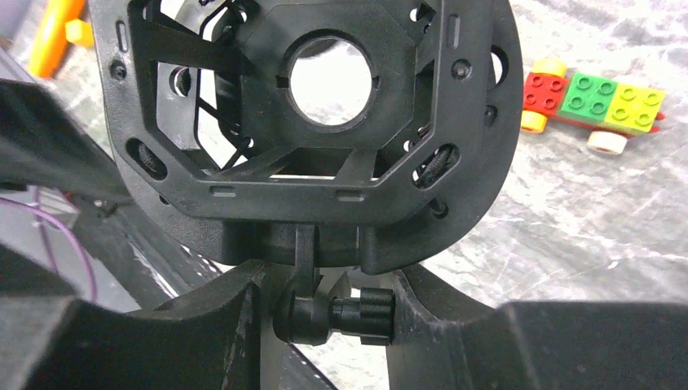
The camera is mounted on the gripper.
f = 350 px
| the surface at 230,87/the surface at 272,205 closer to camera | The surface at 272,205. |
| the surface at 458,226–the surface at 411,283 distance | 2.0 centimetres. |
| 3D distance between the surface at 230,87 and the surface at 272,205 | 6.0 centimetres. |
